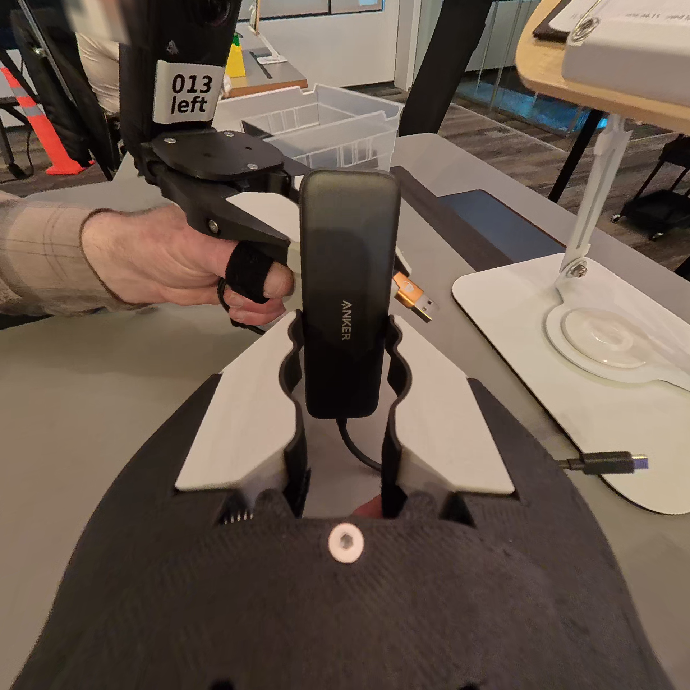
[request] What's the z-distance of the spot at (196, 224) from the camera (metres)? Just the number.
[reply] 0.139
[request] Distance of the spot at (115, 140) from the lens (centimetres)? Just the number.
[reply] 170.5
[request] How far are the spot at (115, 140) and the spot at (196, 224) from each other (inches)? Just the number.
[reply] 91.5
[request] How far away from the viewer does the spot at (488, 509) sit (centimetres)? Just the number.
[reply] 5.9
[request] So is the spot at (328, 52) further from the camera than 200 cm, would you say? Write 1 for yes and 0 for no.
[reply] 1
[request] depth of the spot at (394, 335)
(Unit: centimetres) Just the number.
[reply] 11.9
